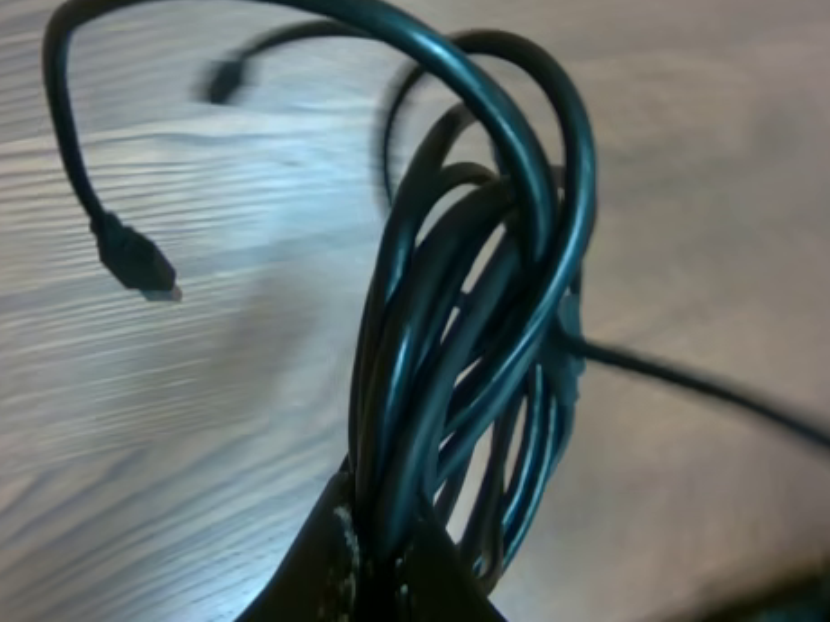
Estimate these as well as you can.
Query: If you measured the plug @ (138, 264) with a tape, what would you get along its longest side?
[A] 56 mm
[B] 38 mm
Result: A
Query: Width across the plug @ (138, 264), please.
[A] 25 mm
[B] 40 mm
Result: A
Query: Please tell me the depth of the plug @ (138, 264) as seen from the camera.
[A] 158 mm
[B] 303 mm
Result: B
